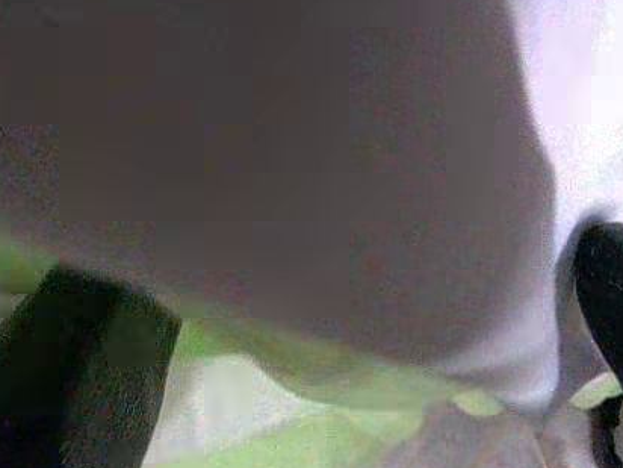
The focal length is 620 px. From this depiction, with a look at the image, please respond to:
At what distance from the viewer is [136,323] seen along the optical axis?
79mm

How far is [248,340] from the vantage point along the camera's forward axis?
0.09 metres

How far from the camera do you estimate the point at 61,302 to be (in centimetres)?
7.4

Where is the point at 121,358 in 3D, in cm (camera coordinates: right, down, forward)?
(-2.2, 1.5, 7.6)

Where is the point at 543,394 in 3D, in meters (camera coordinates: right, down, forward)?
(0.038, 0.026, 0.100)

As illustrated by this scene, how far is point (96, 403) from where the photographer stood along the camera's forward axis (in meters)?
0.07

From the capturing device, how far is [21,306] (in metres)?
0.08

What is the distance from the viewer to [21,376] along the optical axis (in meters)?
0.07

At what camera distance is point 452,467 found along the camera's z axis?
2.205 feet

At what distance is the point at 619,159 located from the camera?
0.09 m

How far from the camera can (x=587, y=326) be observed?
9.1 centimetres

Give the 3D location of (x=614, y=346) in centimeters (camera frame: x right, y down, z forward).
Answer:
(4.3, 1.6, 8.6)
